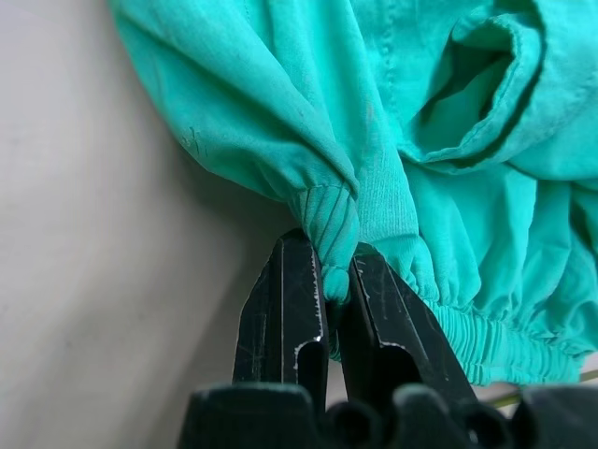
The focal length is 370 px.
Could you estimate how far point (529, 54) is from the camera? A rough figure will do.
~4 inches
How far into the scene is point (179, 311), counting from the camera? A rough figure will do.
~5 inches
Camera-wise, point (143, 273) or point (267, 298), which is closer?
point (267, 298)
